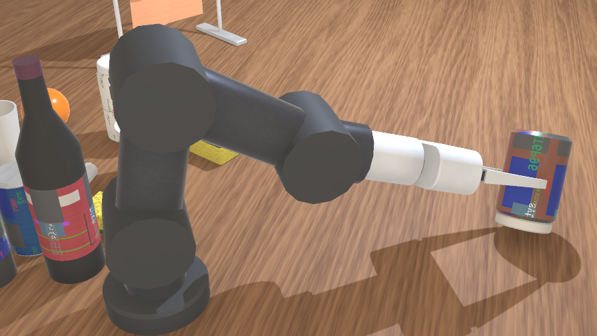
Q1. From the viewpoint of this shot, is the bottle located at (55,182) under 1000 millimeters away? Reply YES or NO.
A1. YES

Q2. From where this photo was taken, how far away is the spot at pixel (463,179)? A rough figure will do. Tell me briefly.
A2. 806 millimeters from the camera.

Q3. From where this photo was taken, how far away is the jar located at (536,164)? A rough figure will do. Answer in a sentence.
A3. The camera is 878 millimeters from the jar located at (536,164).

